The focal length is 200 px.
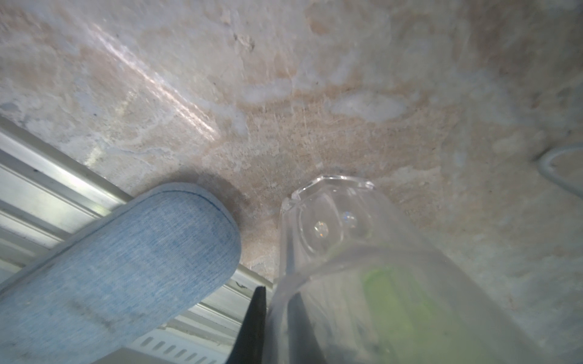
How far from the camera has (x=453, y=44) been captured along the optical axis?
3.56 inches

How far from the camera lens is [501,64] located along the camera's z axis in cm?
9.6

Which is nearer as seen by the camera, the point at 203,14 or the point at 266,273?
the point at 203,14

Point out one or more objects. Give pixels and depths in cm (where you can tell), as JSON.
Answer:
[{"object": "clear tumbler", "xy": [332, 220]}, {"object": "blue fabric case", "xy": [125, 268], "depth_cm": 9.2}]

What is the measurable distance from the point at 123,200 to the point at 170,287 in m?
0.054

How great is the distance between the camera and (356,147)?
0.360ft

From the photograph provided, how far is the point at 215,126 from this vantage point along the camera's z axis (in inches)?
3.92

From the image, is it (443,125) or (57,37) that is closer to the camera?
(57,37)

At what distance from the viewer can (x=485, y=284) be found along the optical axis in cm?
17.7

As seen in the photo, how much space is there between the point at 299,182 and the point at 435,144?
0.077 m

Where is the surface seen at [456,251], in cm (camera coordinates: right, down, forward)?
(13.7, 4.9, 15.4)

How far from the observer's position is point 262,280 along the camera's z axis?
15.4 cm

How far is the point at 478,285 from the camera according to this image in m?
0.177

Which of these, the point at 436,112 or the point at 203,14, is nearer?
the point at 203,14

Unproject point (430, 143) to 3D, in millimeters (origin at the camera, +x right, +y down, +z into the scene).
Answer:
(85, -20, 112)

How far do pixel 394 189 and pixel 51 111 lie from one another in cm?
17.9

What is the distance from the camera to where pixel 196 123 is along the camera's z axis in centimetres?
9.8

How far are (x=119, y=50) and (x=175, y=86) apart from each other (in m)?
0.023
